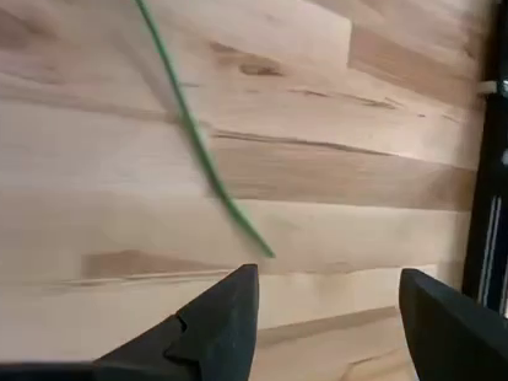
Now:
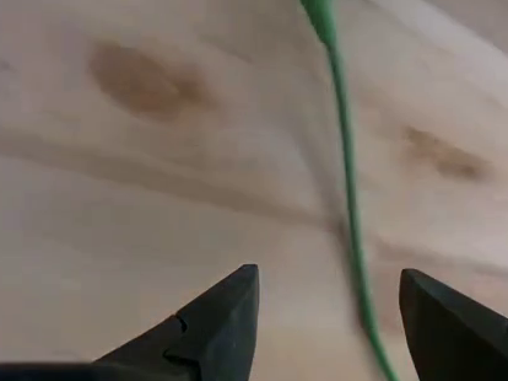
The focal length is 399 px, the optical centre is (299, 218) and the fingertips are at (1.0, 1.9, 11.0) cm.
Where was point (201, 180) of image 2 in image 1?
[62, 95]
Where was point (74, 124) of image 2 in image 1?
out of view
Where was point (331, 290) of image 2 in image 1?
[185, 168]
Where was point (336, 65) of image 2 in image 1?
[143, 2]
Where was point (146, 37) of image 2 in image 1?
out of view
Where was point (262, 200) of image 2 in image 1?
[113, 106]
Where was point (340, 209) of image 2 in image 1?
[175, 108]
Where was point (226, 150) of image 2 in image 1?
[75, 70]
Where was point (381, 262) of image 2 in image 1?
[217, 144]
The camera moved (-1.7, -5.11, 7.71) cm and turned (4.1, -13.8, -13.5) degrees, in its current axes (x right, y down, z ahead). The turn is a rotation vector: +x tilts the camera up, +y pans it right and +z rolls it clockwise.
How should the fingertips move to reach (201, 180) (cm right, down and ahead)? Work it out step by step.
Same point in image 1: (62, 95)
Lens distortion: small
Corrected for the turn = (62, 95) rotated by (-4.1, 13.8, 13.5) degrees = (207, 100)
Parallax in y = 100 - 180 = -80 px
Pixels from centre = 100 - 218 = -118 px
Depth = (focal length × move down - pixels from centre × move ahead) / parallax = (399 × (-5.11) - (-118) × 7.71) / (-80) = (-2038.89 - (-909.78)) / (-80) = -1129.11 / (-80) = 14.1 cm
Right of the camera = (x - centre x) × depth / focal length = (201 - 299) × 14.1 / 399 = -3.5 cm
Down from the camera = (y - centre y) × depth / focal length = (180 - 218) × 14.1 / 399 = -1.3 cm
Offset = (right, down, depth) - fingertips = (-3.5, -1.3, 14.1) - (1.0, 1.9, 11.0) = (-4.5, -3.2, 3.1) cm
Is that point where the fingertips would close? no
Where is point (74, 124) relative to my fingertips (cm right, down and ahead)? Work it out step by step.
Same point in image 1: out of view, so can't triangulate
Depth by eye ≈ 11.6 cm
Right of the camera = (x - centre x) × depth / focal length = (74 - 299) × 11.6 / 399 = -6.5 cm
Down from the camera = (y - centre y) × depth / focal length = (124 - 218) × 11.6 / 399 = -2.7 cm
Offset = (right, down, depth) - fingertips = (-6.5, -2.7, 11.6) - (1.0, 1.9, 11.0) = (-7.5, -4.6, 0.6) cm
Is that point where the fingertips would close? no
